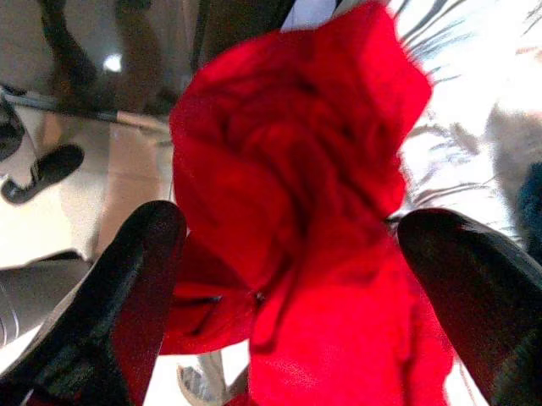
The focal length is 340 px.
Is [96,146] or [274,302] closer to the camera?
[274,302]

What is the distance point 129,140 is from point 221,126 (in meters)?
0.68

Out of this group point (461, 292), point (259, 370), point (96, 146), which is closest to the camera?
point (461, 292)

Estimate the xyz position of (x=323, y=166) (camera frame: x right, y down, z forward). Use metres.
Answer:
(0.023, -0.014, 0.150)

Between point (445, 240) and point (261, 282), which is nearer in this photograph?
point (445, 240)

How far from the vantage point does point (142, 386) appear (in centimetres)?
7.0

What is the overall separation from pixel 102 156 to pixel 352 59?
0.71 meters

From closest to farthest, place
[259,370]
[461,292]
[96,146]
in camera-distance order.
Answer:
[461,292] → [259,370] → [96,146]

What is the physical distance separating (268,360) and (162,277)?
57 millimetres

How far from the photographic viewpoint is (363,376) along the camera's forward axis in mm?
123

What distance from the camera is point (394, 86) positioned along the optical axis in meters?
0.16

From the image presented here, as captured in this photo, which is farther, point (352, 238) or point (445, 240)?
point (352, 238)

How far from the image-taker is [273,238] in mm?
133

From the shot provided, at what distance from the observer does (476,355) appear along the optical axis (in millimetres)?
72

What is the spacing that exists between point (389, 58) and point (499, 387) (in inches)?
5.45

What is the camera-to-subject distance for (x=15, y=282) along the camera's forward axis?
0.34 meters

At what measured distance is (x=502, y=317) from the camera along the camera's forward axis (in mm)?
64

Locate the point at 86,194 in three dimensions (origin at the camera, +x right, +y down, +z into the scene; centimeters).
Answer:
(-38.8, -1.0, 72.0)

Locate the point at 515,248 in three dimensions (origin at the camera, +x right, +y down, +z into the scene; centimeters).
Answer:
(5.0, 1.0, 7.1)

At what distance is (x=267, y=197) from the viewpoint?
5.41 inches

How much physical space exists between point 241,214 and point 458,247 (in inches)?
3.19

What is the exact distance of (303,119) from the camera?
15.9 cm

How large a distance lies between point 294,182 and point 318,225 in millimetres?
21
